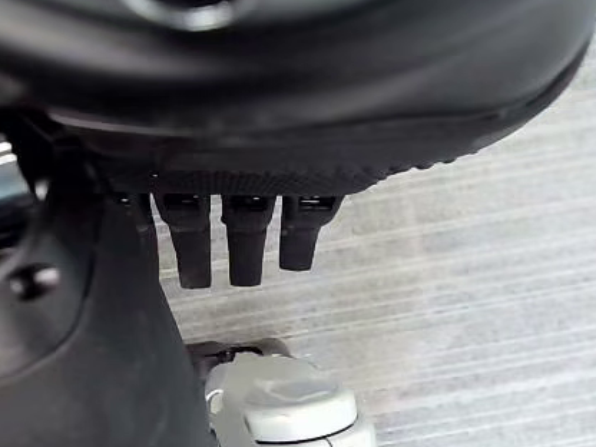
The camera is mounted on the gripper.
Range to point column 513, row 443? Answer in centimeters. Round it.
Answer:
68 cm
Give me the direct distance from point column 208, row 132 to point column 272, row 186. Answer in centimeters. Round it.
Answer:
3 cm
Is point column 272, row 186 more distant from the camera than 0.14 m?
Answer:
No
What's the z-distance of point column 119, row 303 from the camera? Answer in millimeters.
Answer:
63 mm
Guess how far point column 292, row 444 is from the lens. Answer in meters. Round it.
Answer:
0.31 m
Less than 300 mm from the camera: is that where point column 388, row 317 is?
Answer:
No
